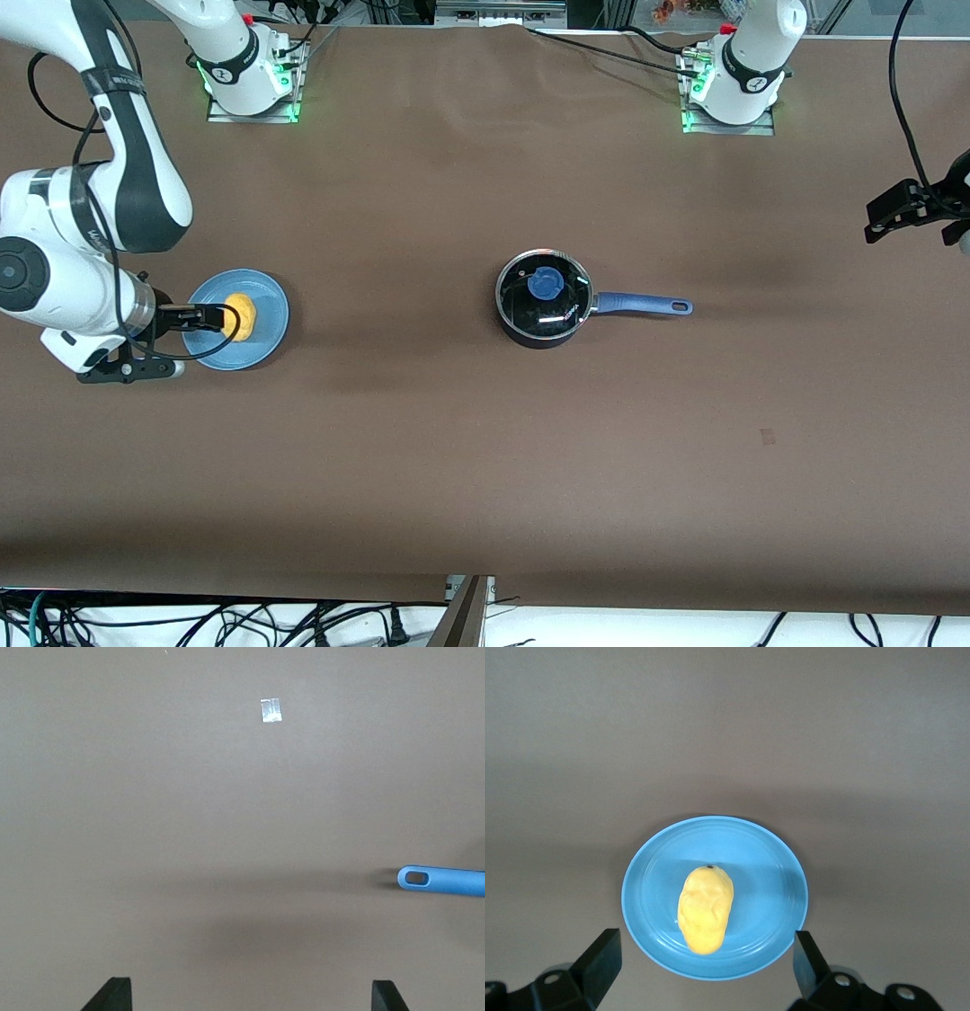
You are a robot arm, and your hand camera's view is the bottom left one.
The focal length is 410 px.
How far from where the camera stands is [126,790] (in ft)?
1.91

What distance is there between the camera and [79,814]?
593 millimetres

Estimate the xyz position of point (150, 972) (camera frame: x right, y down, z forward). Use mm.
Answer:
(-134, 212, 612)

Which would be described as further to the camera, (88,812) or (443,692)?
(88,812)

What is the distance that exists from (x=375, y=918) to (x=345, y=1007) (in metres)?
0.14

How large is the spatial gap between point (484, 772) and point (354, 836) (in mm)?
200

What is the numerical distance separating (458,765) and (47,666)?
1.891 ft

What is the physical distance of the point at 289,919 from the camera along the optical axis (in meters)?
0.58

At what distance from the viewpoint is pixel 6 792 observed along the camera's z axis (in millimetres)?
598

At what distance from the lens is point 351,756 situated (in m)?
0.55

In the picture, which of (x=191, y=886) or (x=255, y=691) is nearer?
(x=255, y=691)

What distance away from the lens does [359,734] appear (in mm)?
545

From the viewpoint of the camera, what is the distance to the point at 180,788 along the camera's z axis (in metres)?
0.57

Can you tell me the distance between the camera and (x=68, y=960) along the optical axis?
2.037 feet

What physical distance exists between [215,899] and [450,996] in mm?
377

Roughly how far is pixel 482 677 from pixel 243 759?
1.117 feet

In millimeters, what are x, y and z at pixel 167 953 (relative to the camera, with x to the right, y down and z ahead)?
(-108, 183, 606)

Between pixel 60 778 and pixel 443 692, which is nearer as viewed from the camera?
pixel 443 692

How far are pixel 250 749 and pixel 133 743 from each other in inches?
6.36

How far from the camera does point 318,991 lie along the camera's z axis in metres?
0.59

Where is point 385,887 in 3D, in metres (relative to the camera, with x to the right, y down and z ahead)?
(0.205, 0.084, 0.566)
